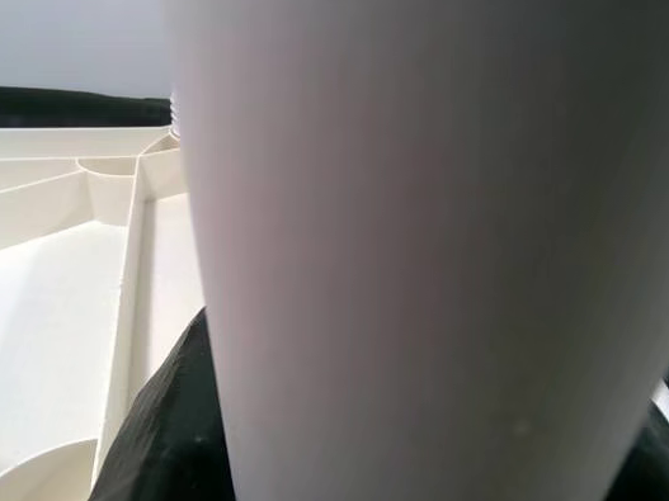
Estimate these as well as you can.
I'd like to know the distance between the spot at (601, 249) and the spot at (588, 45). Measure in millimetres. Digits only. 17
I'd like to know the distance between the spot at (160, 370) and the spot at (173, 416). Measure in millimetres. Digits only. 12
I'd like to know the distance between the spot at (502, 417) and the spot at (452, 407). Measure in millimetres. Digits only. 6
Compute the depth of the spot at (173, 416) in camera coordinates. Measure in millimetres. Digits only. 60
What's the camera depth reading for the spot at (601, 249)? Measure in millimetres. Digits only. 45
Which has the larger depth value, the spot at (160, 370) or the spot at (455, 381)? spot at (160, 370)
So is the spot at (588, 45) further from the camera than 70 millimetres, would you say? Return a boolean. false
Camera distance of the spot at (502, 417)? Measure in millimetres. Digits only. 53
